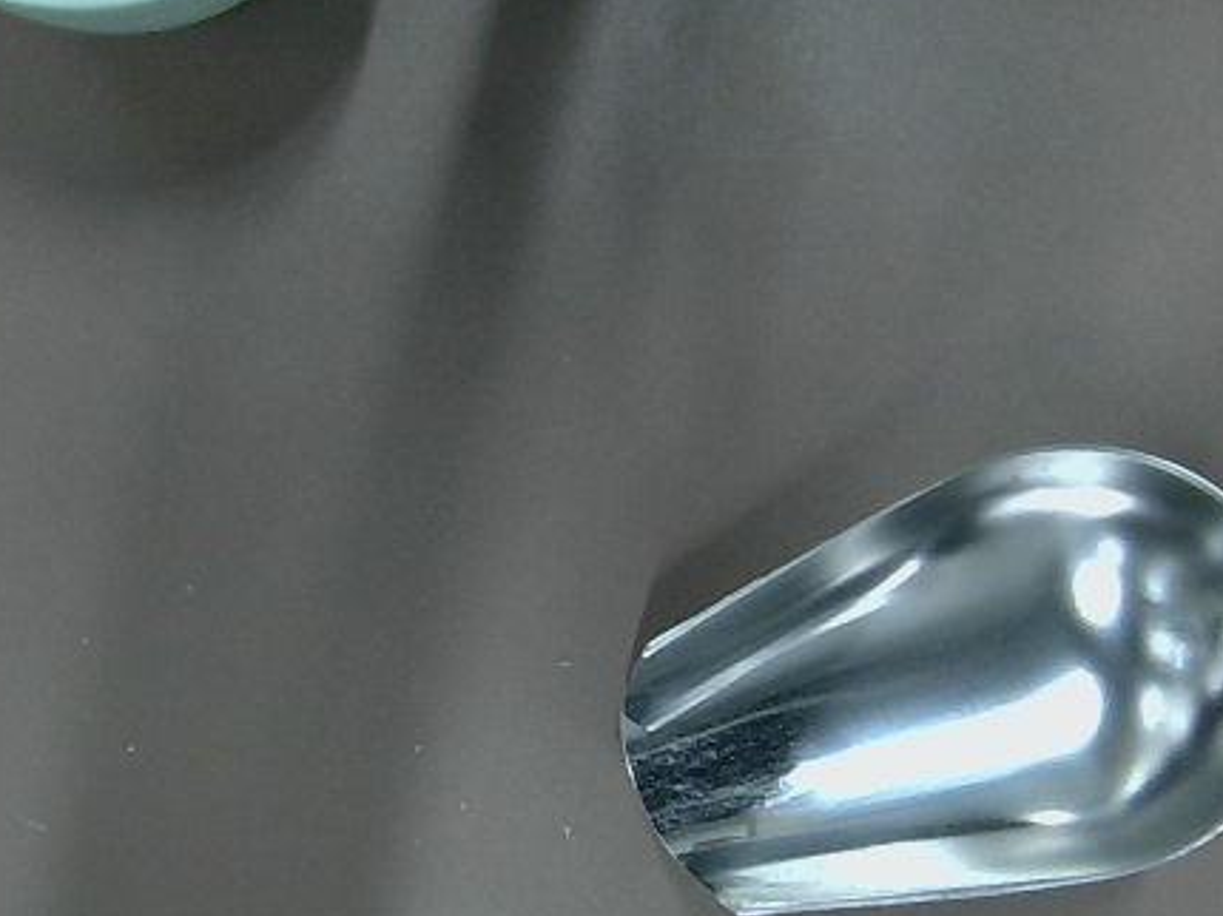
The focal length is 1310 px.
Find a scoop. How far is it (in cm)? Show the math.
Location: (1033, 678)
Edge pixels: (974, 468), (1031, 888)
Apparent size = √((1031 − 974)² + (888 − 468)²) = 424 px
Real size ≈ 10.0 cm
Depth = focal length × real size ÷ apparent size = 1310 × 10.0 ÷ 424 = 30.9 cm
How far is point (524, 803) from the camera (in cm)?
33.7
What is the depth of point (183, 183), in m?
0.34
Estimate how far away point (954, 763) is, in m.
0.31
